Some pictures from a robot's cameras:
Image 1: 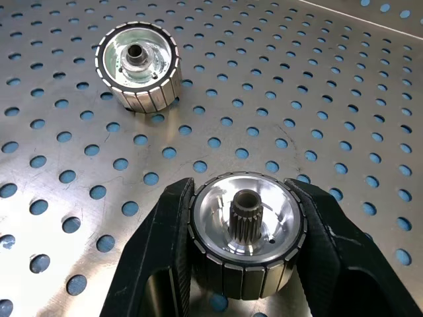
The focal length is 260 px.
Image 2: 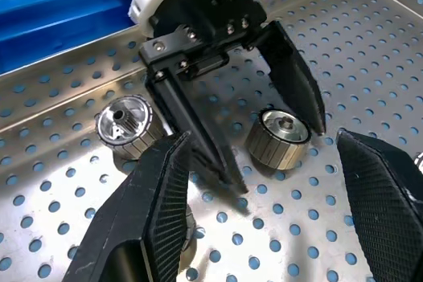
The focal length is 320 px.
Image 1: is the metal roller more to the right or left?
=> left
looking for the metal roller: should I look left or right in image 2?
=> right
